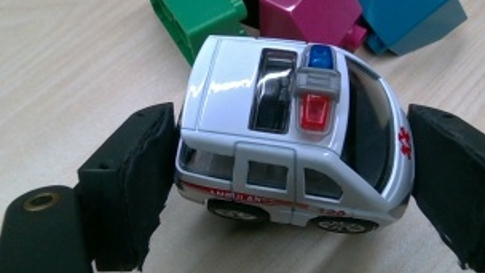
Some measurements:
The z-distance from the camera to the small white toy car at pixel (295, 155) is 7.1 cm.
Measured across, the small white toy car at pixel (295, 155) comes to 5.5 cm.
